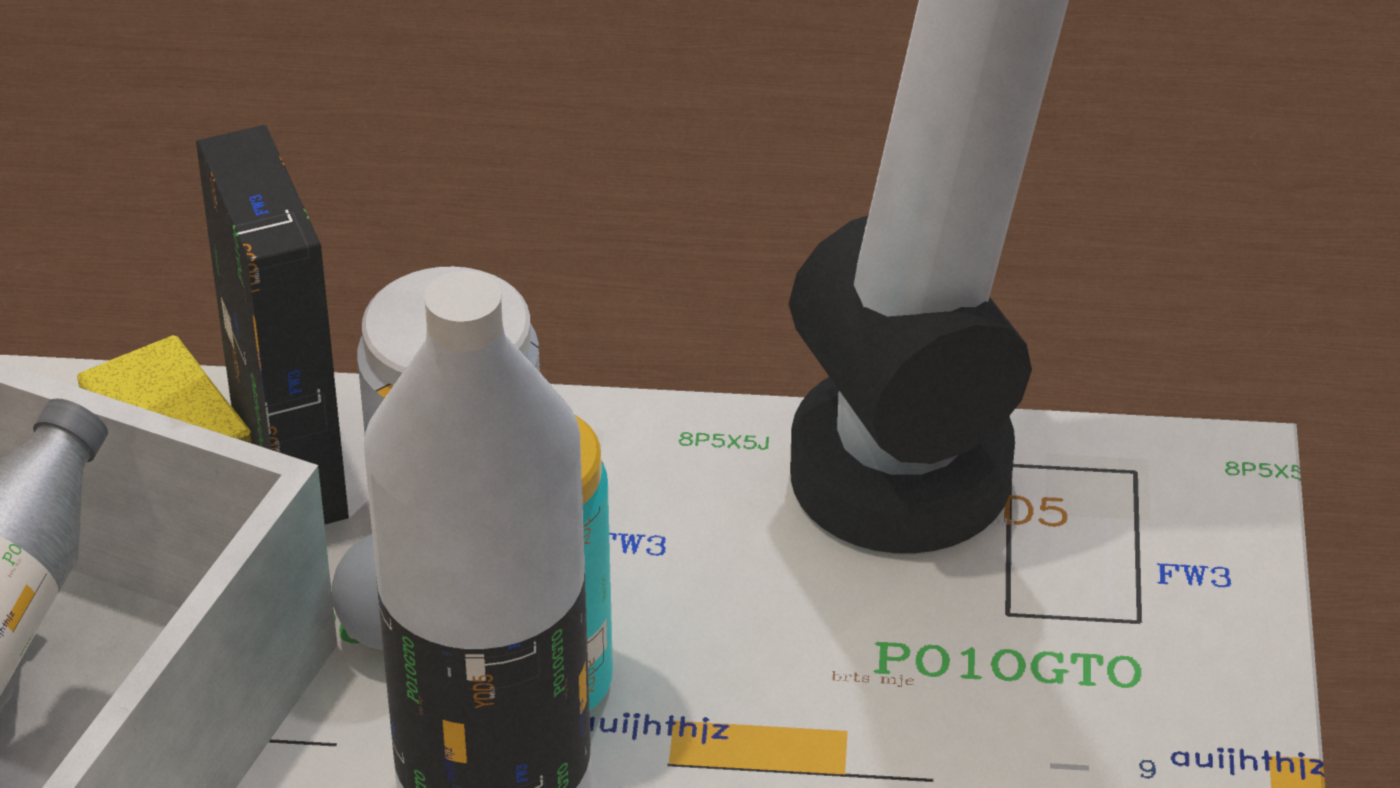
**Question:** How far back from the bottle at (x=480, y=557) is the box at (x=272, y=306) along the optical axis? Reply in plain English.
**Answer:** The difference in camera distance, the box at (x=272, y=306) minus the bottle at (x=480, y=557), is 20 centimetres.

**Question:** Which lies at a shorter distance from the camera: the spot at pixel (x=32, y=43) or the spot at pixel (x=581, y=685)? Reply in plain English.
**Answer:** Between the spot at pixel (x=32, y=43) and the spot at pixel (x=581, y=685), the lens is nearest to the spot at pixel (x=581, y=685).

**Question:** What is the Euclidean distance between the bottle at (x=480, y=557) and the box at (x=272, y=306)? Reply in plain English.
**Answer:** A straight line from the bottle at (x=480, y=557) to the box at (x=272, y=306) would be 25 centimetres long.

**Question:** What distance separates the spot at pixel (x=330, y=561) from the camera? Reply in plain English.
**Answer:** In camera coordinates, the spot at pixel (x=330, y=561) has a depth of 162 centimetres.

